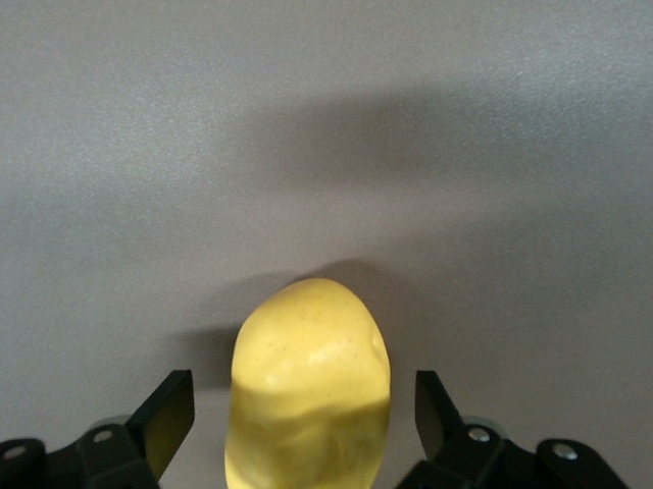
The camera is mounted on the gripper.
Quick one: in the hand's frame, is the potato located at x=309, y=387 up or down from the tool line, and how far (inches)? Just the number. Count up as positive. Answer: 0.9
